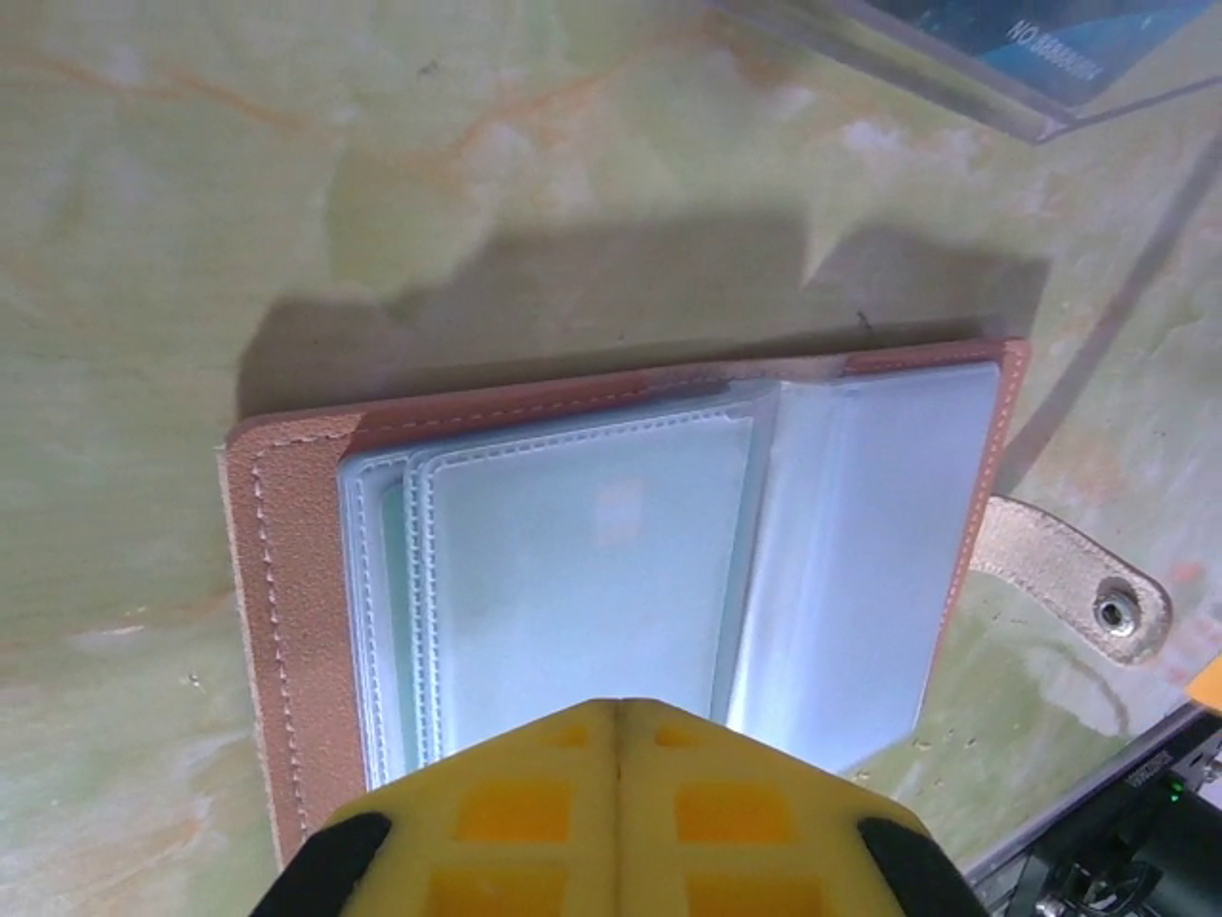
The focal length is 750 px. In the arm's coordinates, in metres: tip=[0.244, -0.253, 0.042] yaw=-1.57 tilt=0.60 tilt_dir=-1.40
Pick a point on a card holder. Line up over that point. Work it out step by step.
Card holder: pixel (573, 553)
Going straight down, the gripper lands at: (547, 617)
Error right in the image ≈ 0.005 m
Error up in the image ≈ 0.010 m
Image right, in the arm's axes = (cos(yaw), sin(yaw)) = (cos(-1.57), sin(-1.57)) = (0.001, -1.000)
Image up, in the arm's axes = (-sin(yaw), cos(yaw)) = (1.000, 0.001)
Move = error right × image right + error up × image up = 0.005 × (0.001, -1.000) + 0.010 × (1.000, 0.001) = (0.010, -0.005) m
Target = tip + move = (0.244, -0.253) + (0.010, -0.005) = (0.254, -0.258) m
Length of the move = √(0.010² + (-0.005)²) = 0.011 m
Lined up already (within 0.02 m)? 0.011 < 0.02, so yes
